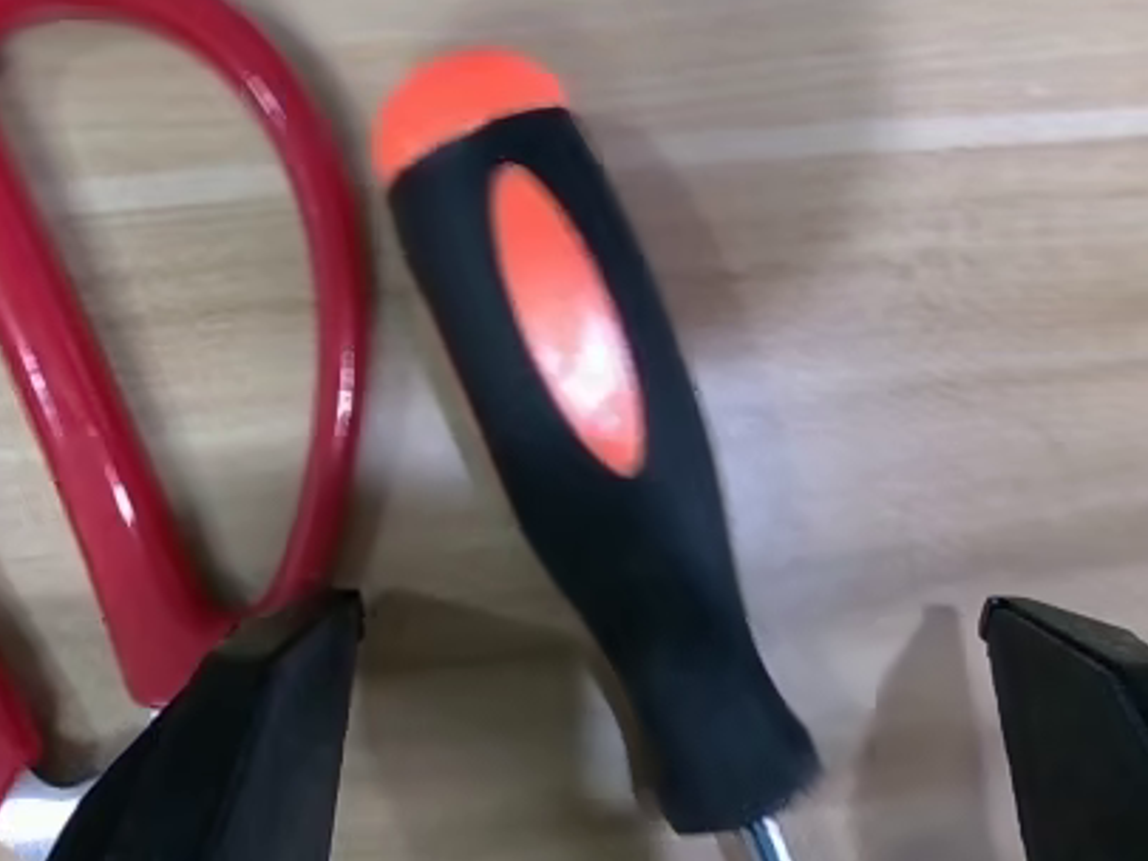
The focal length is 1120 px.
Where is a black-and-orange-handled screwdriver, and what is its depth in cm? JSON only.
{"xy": [520, 244], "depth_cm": 11.0}
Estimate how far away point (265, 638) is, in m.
0.105
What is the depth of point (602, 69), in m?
0.134
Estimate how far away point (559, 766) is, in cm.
13.3
